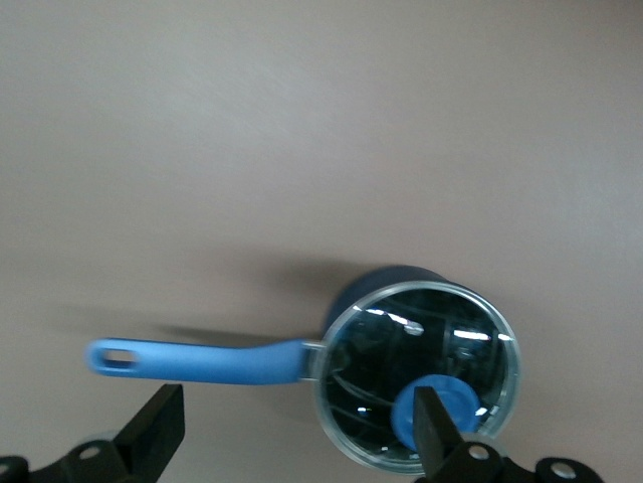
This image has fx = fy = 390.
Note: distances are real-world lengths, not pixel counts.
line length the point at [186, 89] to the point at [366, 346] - 27.9 centimetres
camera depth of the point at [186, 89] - 35.5 centimetres
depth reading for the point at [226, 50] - 35.1 centimetres
